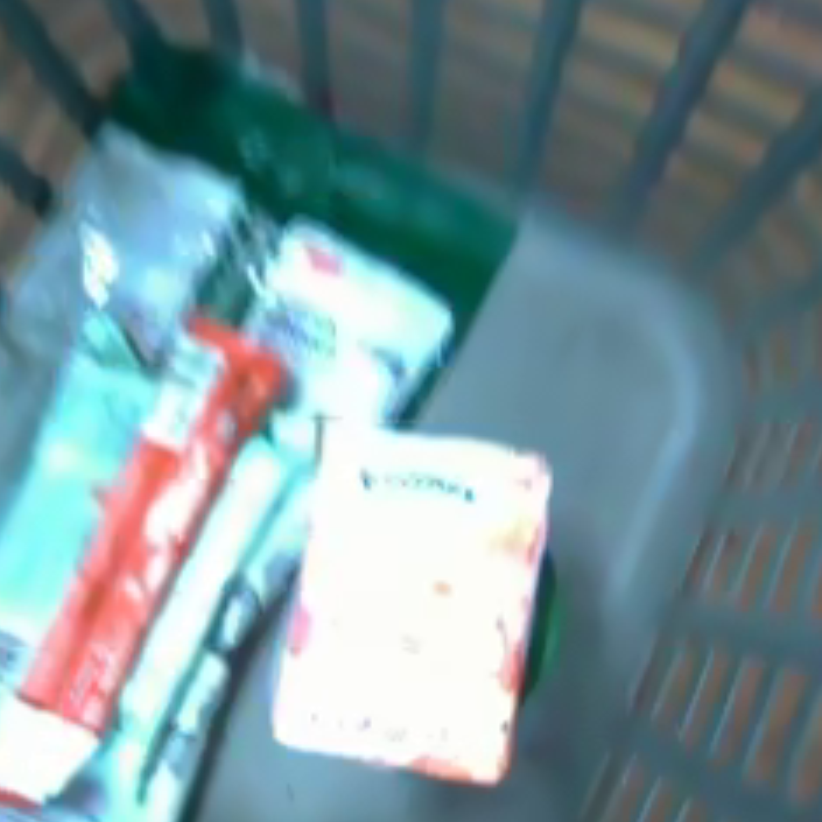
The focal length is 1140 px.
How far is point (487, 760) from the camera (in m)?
0.238
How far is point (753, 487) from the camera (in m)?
0.315
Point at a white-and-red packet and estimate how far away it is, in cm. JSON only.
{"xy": [407, 603], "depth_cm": 24.7}
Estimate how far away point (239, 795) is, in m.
0.351
